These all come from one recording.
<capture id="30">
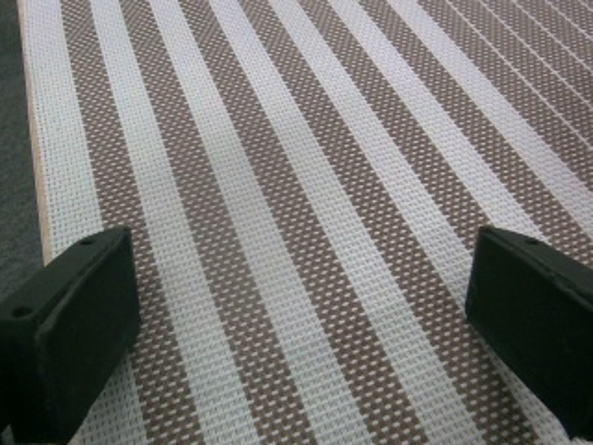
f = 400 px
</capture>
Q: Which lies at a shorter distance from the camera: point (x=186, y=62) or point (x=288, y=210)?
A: Point (x=288, y=210).
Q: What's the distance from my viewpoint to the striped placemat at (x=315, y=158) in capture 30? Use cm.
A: 12.5 centimeters.
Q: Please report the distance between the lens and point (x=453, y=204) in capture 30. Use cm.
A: 12.0 centimeters.
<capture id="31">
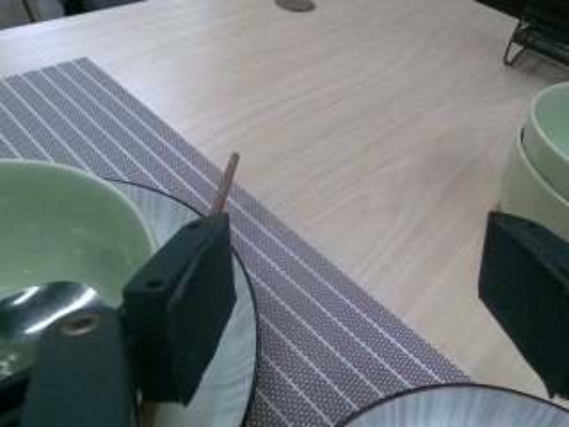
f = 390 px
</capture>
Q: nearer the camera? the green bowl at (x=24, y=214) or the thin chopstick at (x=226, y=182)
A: The green bowl.
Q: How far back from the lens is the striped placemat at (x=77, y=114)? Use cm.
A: 29.3 centimeters.
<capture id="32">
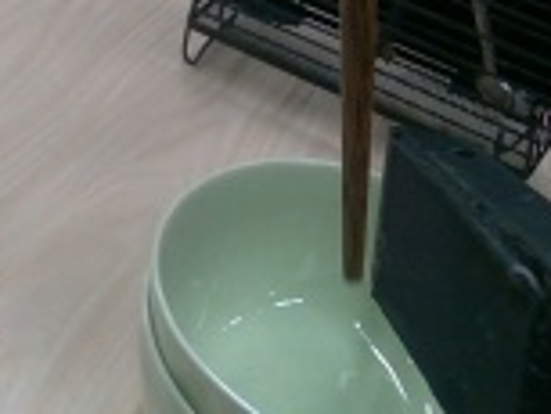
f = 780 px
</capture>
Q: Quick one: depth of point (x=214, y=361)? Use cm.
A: 27.6 centimeters.
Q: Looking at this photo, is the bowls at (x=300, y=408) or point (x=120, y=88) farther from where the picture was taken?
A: Point (x=120, y=88).
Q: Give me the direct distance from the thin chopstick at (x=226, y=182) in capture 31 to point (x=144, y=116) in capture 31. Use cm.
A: 13.0 centimeters.
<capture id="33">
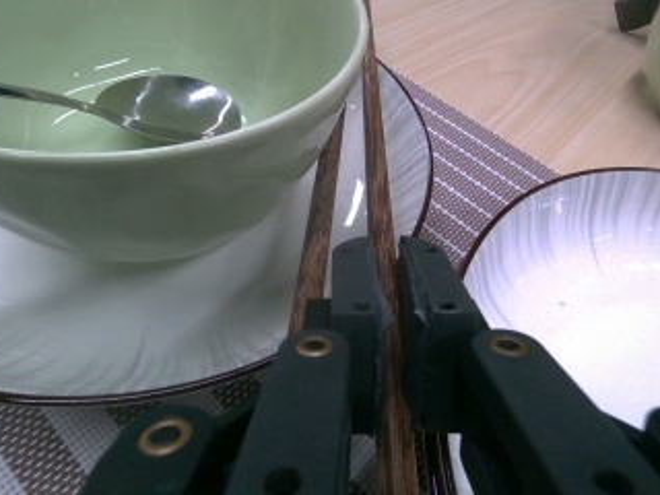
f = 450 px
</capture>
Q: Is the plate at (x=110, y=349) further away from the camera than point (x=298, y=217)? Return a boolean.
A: False
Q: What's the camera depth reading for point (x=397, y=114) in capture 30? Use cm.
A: 13.7 centimeters.
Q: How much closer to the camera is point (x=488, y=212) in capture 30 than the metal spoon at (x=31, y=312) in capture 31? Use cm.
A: 4.2 centimeters.
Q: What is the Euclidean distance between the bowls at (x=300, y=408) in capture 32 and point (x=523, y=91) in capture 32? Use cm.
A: 26.5 centimeters.
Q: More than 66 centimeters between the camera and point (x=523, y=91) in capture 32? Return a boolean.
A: False
